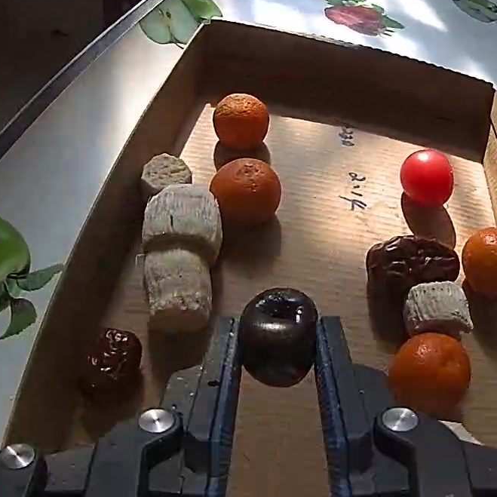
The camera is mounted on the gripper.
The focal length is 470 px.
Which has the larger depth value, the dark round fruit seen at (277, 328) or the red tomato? The red tomato
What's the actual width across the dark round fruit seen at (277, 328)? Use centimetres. 1.9 cm
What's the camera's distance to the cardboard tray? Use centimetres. 29.5 cm
